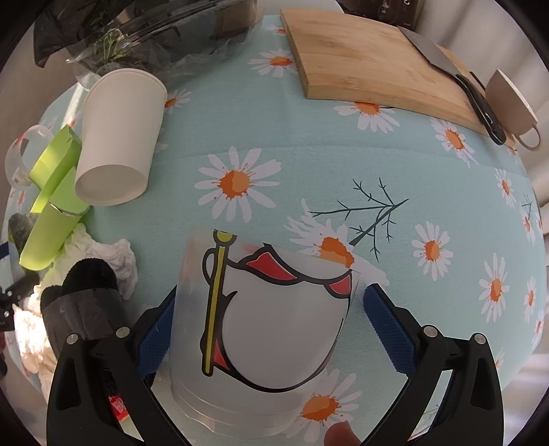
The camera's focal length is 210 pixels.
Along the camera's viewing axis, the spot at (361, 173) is 5.1 inches out.
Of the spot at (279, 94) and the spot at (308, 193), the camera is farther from the spot at (279, 94).
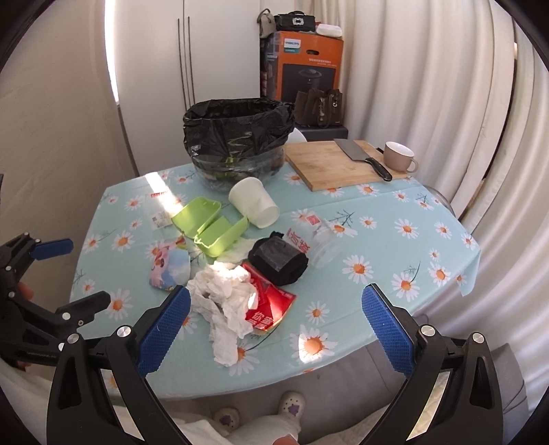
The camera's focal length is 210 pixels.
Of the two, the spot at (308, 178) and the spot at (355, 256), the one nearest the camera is the spot at (355, 256).
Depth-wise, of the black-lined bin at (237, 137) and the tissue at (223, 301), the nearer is the tissue.
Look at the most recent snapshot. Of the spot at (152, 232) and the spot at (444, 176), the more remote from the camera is the spot at (444, 176).
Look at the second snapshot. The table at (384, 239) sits 15.5 inches from the camera.
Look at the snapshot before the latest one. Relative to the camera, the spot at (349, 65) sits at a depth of 5.6 inches.
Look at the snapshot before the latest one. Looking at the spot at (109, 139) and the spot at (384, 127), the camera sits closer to the spot at (109, 139).
